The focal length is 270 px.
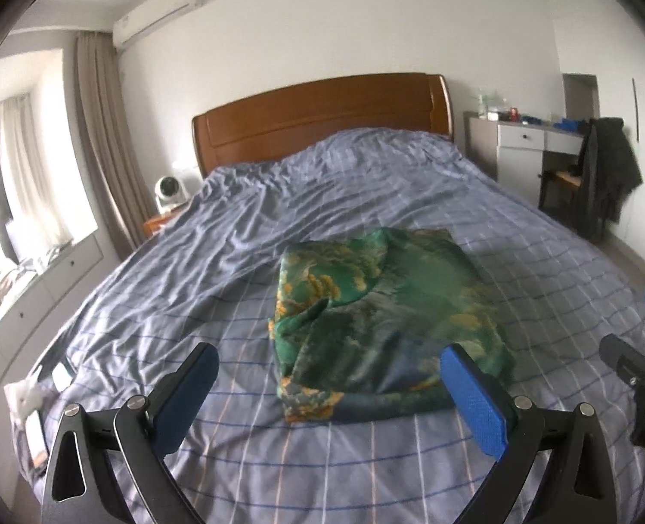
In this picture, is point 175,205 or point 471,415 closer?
point 471,415

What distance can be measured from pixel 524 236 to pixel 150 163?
2.610 m

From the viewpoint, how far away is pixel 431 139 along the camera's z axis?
1.308 m

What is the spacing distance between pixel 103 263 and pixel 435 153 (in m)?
2.487

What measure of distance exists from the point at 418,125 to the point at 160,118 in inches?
79.79

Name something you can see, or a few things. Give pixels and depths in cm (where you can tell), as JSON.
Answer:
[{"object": "small white fan", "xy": [168, 193], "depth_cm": 187.2}, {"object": "wooden headboard", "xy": [321, 114], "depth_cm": 157.6}, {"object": "white desk", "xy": [528, 139], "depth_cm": 117.9}, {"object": "blue checked bedspread", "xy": [252, 251], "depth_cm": 69.5}, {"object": "dark jacket", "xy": [605, 173]}]

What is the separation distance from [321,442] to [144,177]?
8.503 feet

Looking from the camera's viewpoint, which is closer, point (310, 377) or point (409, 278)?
point (310, 377)

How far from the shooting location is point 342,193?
105.0 centimetres

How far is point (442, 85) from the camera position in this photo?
1390 mm

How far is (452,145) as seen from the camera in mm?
1200

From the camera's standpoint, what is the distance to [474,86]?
4.695ft

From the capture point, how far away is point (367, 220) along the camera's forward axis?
2.472ft

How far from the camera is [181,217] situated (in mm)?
1169

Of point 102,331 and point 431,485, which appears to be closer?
point 431,485

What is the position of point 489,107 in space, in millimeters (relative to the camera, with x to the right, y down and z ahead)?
(1187, -1129, 1405)

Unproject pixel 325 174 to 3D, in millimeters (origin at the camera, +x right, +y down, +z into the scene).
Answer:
(15, -452, 1332)

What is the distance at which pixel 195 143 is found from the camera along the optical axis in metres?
1.682
